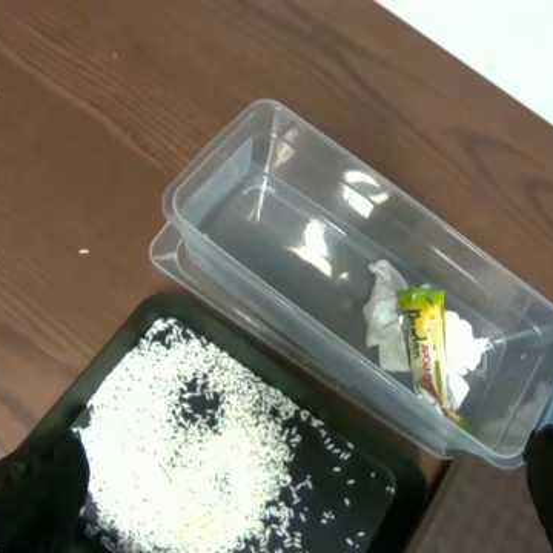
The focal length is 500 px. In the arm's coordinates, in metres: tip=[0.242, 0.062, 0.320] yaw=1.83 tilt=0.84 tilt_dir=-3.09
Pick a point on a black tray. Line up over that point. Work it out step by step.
Black tray: at (383, 513)
Going straight down, the gripper lands at: (203, 462)
Offset right in the image ≈ 0.147 m
Offset up in the image ≈ -0.037 m
Image right, in the arm's axes = (cos(yaw), sin(yaw)) = (cos(1.83), sin(1.83)) = (-0.256, 0.967)
Image up, in the arm's axes = (-sin(yaw), cos(yaw)) = (-0.967, -0.256)
Move = offset right · image right + offset up · image up = 0.147 · (-0.256, 0.967) + (-0.037) · (-0.967, -0.256) = (-0.002, 0.152) m
New position = tip + move = (0.242, 0.062) + (-0.002, 0.152) = (0.240, 0.214) m
Distance to move = √((-0.002)² + 0.152²) = 0.152 m
Lined up to begin with (within 0.02 m)? 0.152 ≥ 0.02, so no
